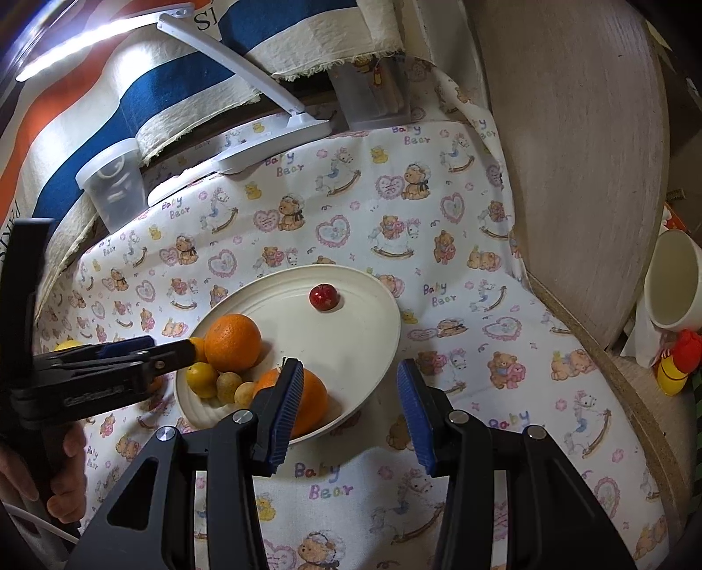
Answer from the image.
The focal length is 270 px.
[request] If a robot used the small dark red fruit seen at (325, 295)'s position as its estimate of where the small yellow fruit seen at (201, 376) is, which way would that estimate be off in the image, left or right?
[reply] right
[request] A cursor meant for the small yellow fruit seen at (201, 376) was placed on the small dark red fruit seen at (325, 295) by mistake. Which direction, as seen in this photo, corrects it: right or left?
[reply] left
